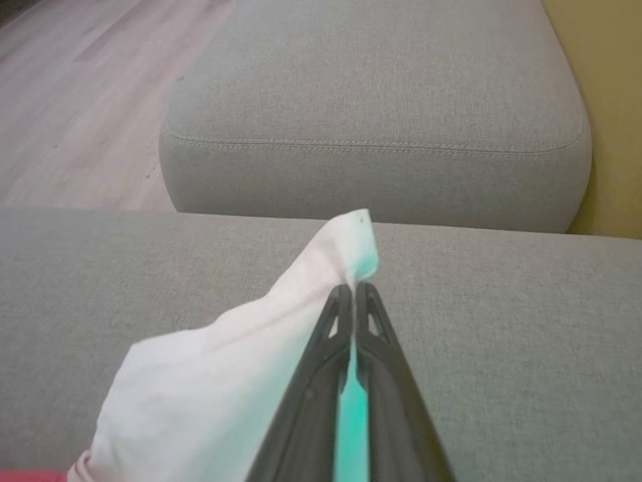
For this image, determine the depth of pixel (443, 237). I need it in mm. Digits only.
253

depth of pixel (43, 77)
I need it in mm. Digits only.
1539

I'd like to know how much farther pixel (53, 150) is than pixel (638, 285) from where the camera is. I need it in mm. Digits only.
964

Can you measure pixel (53, 150) to pixel (465, 371)? I need it in mm. Digits only.
1427

